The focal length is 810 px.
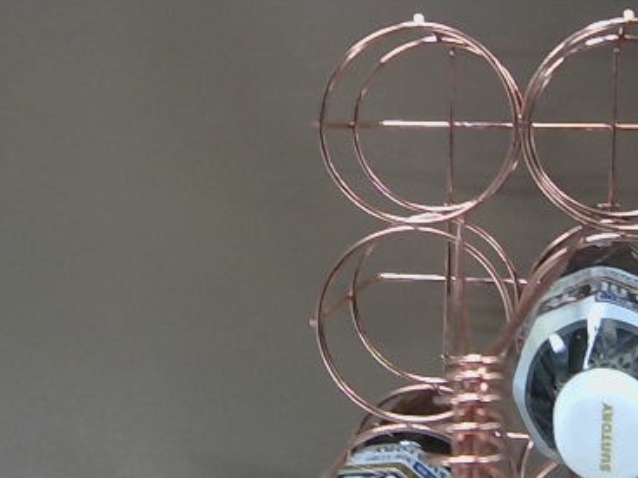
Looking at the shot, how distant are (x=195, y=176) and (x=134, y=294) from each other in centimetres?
9.6

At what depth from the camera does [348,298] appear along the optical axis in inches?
21.34

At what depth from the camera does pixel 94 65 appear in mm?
568

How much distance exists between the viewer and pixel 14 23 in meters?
0.579

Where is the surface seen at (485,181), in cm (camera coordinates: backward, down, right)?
(-50.8, -3.6, 10.6)

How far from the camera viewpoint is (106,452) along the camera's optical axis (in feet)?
2.012

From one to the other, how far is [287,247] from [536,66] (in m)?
0.202

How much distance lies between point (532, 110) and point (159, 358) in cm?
31.0

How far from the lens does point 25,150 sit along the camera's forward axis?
1.944ft

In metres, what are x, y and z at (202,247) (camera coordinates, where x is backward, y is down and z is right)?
(-0.569, 0.005, -0.079)

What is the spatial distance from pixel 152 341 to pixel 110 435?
78 mm

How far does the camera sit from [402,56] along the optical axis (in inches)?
20.10

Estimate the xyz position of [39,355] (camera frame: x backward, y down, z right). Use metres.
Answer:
(-0.615, 0.083, -0.200)

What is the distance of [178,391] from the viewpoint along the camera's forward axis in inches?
23.25

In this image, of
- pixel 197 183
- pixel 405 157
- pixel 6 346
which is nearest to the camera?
pixel 405 157

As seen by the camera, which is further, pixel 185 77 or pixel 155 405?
pixel 155 405

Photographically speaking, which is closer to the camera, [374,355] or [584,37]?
[584,37]

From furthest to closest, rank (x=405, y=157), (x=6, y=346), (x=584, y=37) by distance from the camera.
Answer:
(x=6, y=346) → (x=405, y=157) → (x=584, y=37)

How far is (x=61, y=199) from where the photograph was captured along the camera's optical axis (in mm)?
591

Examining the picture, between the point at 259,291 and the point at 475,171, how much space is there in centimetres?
16.9

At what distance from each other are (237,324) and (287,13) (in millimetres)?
214

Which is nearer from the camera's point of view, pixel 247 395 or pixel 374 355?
pixel 374 355

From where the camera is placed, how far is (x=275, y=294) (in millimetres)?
560
